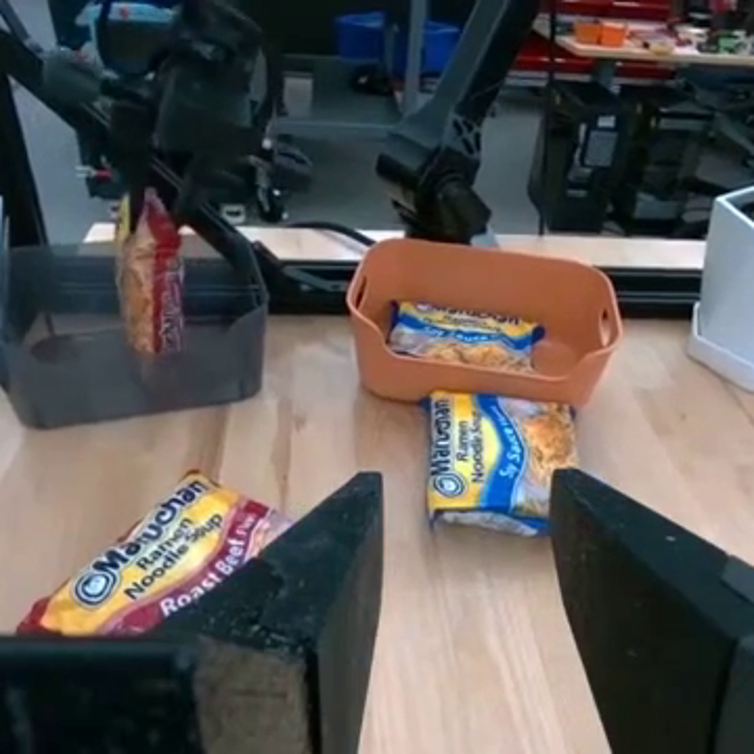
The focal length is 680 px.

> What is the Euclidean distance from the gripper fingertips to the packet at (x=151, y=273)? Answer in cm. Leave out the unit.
40.3
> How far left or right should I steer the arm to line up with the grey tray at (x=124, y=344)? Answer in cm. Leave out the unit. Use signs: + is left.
+19.9
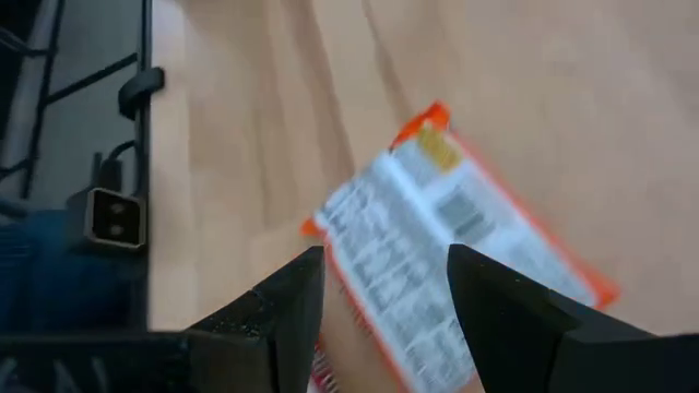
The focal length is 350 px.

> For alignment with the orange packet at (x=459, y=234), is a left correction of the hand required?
Nope
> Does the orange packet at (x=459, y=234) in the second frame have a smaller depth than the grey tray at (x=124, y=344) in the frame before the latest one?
Yep
